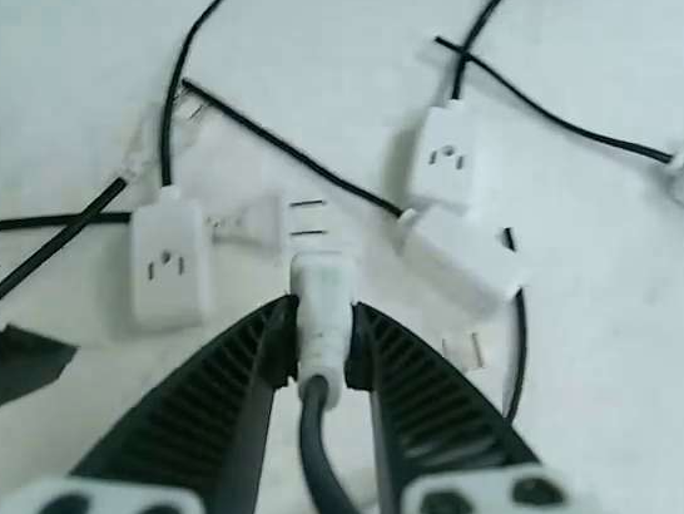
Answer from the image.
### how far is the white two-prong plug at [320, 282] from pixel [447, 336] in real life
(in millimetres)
approx. 119 mm

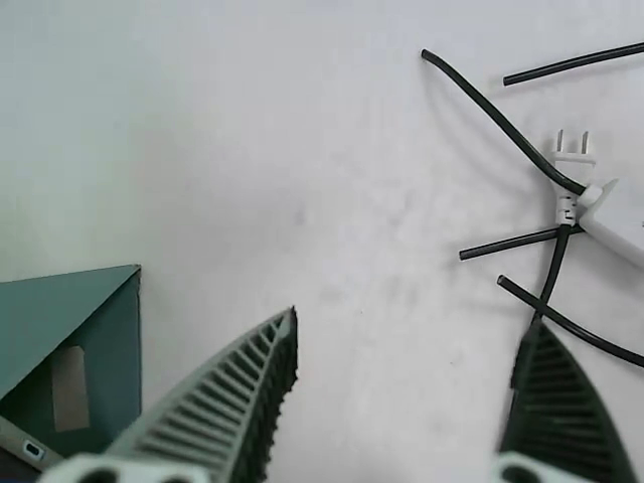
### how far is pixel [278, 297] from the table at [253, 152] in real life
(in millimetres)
approx. 83 mm

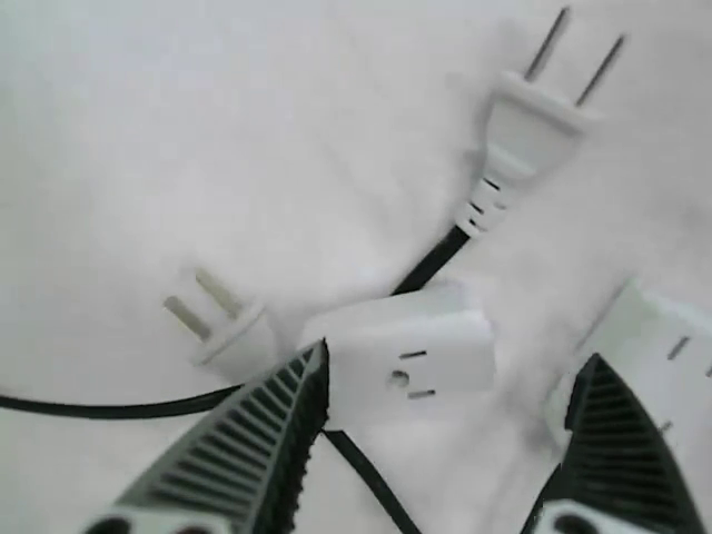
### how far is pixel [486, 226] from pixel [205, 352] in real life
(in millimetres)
approx. 79 mm

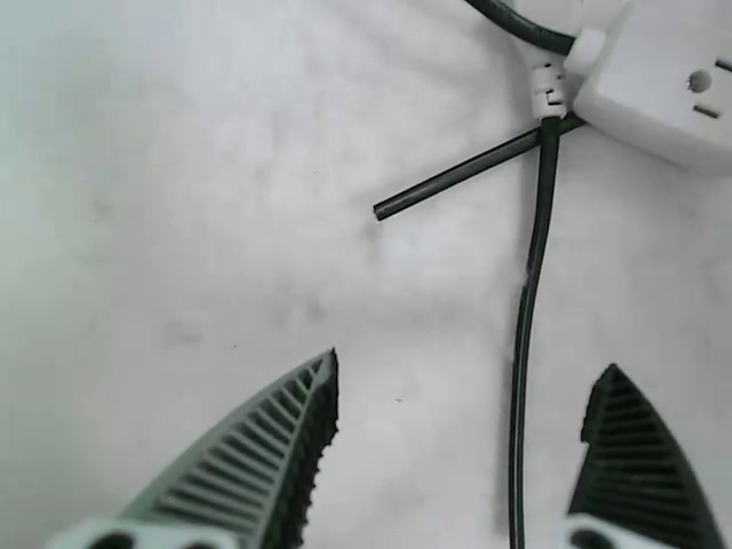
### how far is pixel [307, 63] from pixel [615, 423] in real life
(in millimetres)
approx. 118 mm

